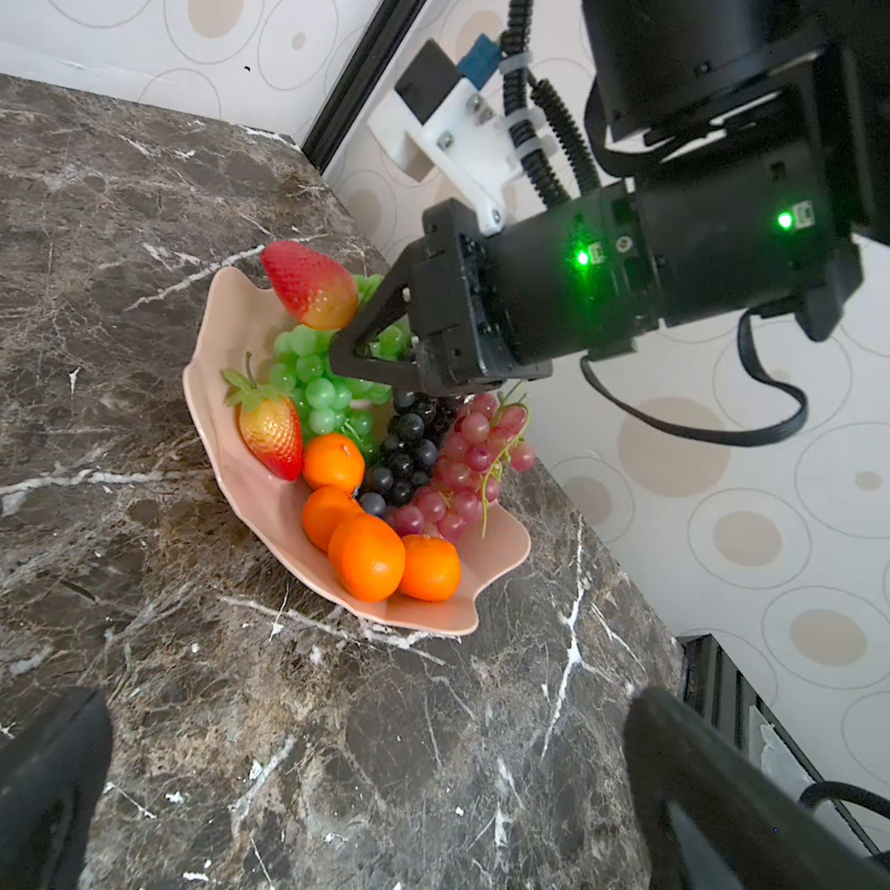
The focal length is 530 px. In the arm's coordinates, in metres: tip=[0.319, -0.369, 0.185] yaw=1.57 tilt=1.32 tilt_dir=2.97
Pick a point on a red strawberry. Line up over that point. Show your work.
Red strawberry: pixel (312, 281)
Going straight down, the gripper lands at: (91, 868)
Offset right in the image: about 0.003 m
Offset up in the image: about 0.209 m
Image right, in the arm's axes = (cos(yaw), sin(yaw)) = (cos(1.57), sin(1.57)) = (0.001, 1.000)
Image up, in the arm's axes = (-sin(yaw), cos(yaw)) = (-1.000, 0.001)
Move = offset right * image right + offset up * image up = 0.003 * (0.001, 1.000) + 0.209 * (-1.000, 0.001) = (-0.209, 0.003) m
Goal = tip + move = (0.319, -0.369) + (-0.209, 0.003) = (0.110, -0.366) m
Length of the move = sqrt((-0.209)^2 + 0.003^2) = 0.209 m
Already lined up (within 0.02 m)? 0.209 >= 0.02, so no
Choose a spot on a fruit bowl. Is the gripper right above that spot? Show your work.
Fruit bowl: pixel (249, 317)
Going straight down, the gripper lands at: (91, 868)
Offset right in the image: about -0.006 m, ignoring height (the point only appears right of the landing spot because of the viewpoint)
Offset up in the image: about 0.260 m
Image right, in the arm's axes = (cos(yaw), sin(yaw)) = (cos(1.57), sin(1.57)) = (0.001, 1.000)
Image up, in the arm's axes = (-sin(yaw), cos(yaw)) = (-1.000, 0.001)
Move = offset right * image right + offset up * image up = -0.006 * (0.001, 1.000) + 0.260 * (-1.000, 0.001) = (-0.260, -0.006) m
Goal = tip + move = (0.319, -0.369) + (-0.260, -0.006) = (0.059, -0.375) m
Length of the move = sqrt((-0.260)^2 + (-0.006)^2) = 0.260 m
Lined up (within 0.02 m)? 0.260 >= 0.02, so no
